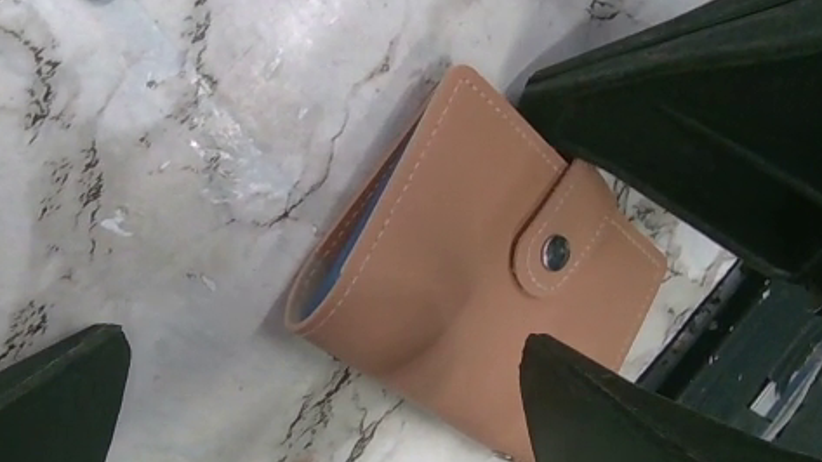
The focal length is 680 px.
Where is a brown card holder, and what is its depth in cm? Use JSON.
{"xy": [482, 240], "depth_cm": 16.9}
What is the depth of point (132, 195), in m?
0.146
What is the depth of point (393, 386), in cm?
17.0
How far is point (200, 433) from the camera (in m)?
0.170
